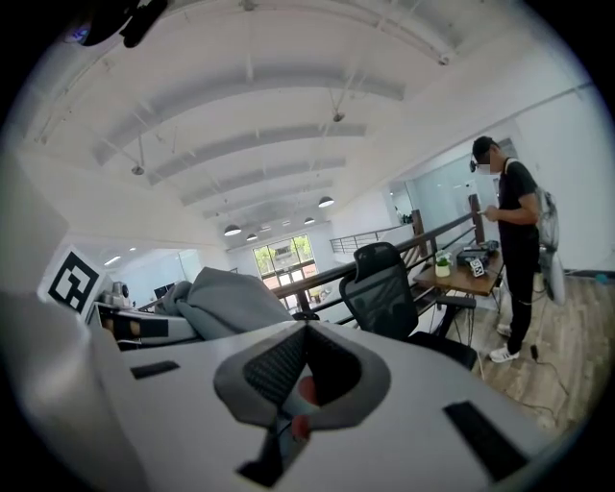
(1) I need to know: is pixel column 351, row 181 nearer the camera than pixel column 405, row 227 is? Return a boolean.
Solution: false
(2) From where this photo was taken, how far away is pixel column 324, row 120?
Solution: about 8.7 ft
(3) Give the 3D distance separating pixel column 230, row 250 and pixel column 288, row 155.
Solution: about 16.6 ft
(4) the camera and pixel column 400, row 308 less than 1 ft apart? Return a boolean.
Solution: false
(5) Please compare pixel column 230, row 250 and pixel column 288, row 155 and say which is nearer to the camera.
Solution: pixel column 288, row 155
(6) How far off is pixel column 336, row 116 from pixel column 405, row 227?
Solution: about 8.7 ft
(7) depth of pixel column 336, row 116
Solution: about 5.5 ft
